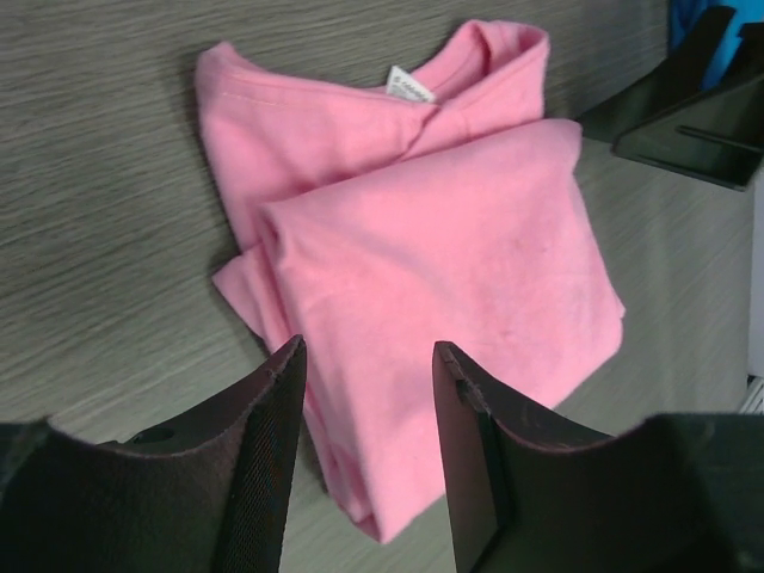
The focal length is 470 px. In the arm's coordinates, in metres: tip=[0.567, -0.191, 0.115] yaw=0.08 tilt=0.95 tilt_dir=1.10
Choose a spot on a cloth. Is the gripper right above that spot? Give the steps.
Cloth: at (401, 226)
Going straight down, the gripper lands at: (286, 318)
Offset right in the picture ~ 0.058 m
Offset up in the picture ~ 0.039 m
Picture right, in the arm's axes = (cos(yaw), sin(yaw)) = (cos(0.08), sin(0.08)) = (0.997, 0.080)
Picture up, in the arm's axes = (-sin(yaw), cos(yaw)) = (-0.080, 0.997)
Move = offset right * picture right + offset up * picture up = 0.058 * (0.997, 0.080) + 0.039 * (-0.080, 0.997) = (0.055, 0.044) m
New position = tip + move = (0.567, -0.191) + (0.055, 0.044) = (0.622, -0.147) m
Distance to move = sqrt(0.055**2 + 0.044**2) = 0.070 m
Lined up (within 0.02 m)? 0.070 >= 0.02, so no
